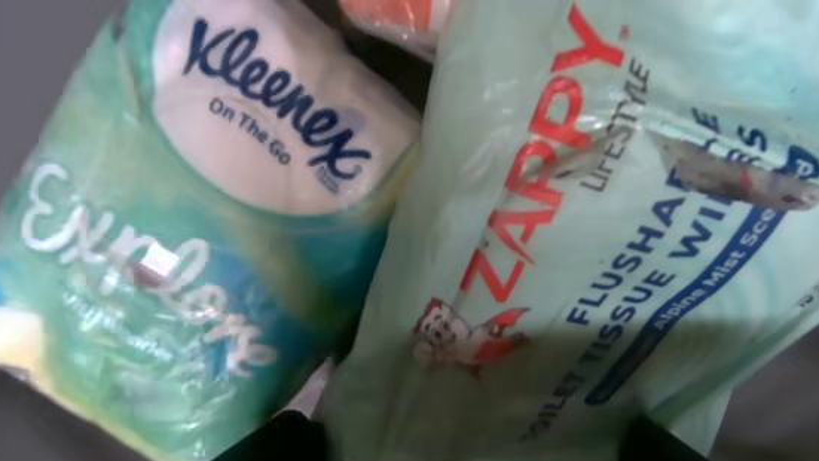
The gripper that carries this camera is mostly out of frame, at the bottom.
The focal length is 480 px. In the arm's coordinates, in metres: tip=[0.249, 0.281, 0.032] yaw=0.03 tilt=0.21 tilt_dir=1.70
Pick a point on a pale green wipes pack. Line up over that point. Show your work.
Pale green wipes pack: pixel (672, 188)
Spot straight below the gripper: (463, 440)
Offset right in the image ≈ 0.026 m
Offset up in the image ≈ 0.051 m
Image right, in the arm's axes = (cos(yaw), sin(yaw)) = (cos(0.03), sin(0.03)) = (1.000, 0.030)
Image up, in the arm's axes = (-sin(yaw), cos(yaw)) = (-0.030, 1.000)
Move = offset right · image right + offset up · image up = 0.026 · (1.000, 0.030) + 0.051 · (-0.030, 1.000) = (0.024, 0.052) m
New position = tip + move = (0.249, 0.281) + (0.024, 0.052) = (0.273, 0.333) m
Distance to move = √(0.024² + 0.052²) = 0.057 m
Lined up before the move (within 0.02 m)? 0.057 ≥ 0.02, so no
